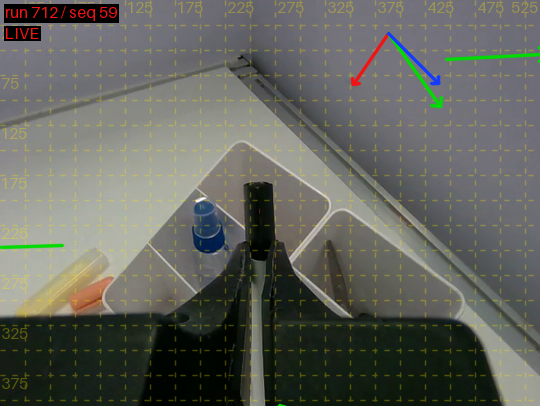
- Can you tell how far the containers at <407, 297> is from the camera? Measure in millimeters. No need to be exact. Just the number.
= 232
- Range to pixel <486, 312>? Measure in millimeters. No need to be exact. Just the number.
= 347
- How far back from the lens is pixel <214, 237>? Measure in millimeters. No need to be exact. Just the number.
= 249
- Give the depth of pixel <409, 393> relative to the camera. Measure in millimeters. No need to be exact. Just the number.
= 29
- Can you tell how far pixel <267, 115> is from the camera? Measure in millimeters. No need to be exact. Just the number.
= 517
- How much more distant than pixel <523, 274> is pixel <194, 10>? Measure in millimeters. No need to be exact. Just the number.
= 199
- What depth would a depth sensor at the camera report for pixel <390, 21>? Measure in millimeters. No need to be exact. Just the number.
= 371
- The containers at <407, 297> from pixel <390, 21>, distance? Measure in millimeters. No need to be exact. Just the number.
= 293
